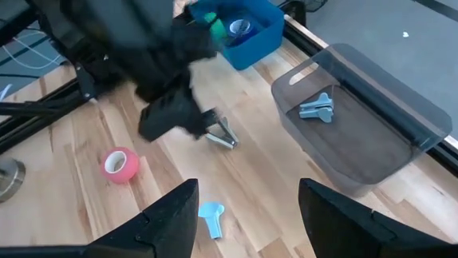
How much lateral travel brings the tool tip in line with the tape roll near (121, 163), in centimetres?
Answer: left by 20.8 cm
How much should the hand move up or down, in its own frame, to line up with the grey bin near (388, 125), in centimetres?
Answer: down by 5.3 cm
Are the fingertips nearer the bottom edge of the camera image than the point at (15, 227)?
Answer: no
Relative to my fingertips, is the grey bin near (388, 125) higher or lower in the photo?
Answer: higher
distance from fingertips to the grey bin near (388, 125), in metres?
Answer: 0.370 m
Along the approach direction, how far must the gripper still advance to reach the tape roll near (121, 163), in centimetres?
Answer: 33.9 cm
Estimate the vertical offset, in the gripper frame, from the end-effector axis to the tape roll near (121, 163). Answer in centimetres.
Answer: down by 14.3 cm
